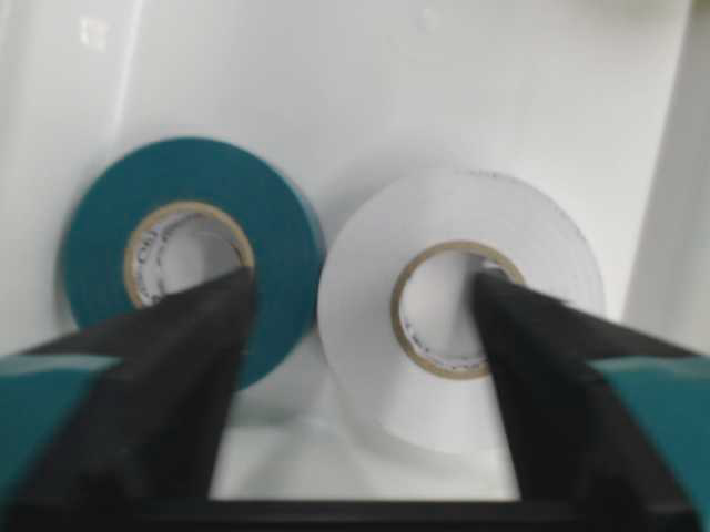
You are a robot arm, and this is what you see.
### how far away is the white tape located at <476, 321> from the teal tape located at <190, 239>
A: 9.0 centimetres B: 6.1 centimetres C: 4.2 centimetres D: 13.3 centimetres
A

### Ranking the white tape located at <476, 321> and the teal tape located at <190, 239> by distance from the camera, which comes out farther?
A: the teal tape B: the white tape
A

### From the camera, how far is the spot at pixel <695, 58>?
A: 37.7 centimetres B: 19.3 centimetres C: 143.3 centimetres D: 73.5 centimetres
B

### What's the z-distance of the spot at pixel <443, 378> from the camera?
A: 30.4 centimetres B: 18.0 centimetres C: 10.6 centimetres
B

### I'd like to know which is nearer the camera: the spot at pixel <418, 452> or the spot at pixel <163, 376>.
A: the spot at pixel <418, 452> B: the spot at pixel <163, 376>
B

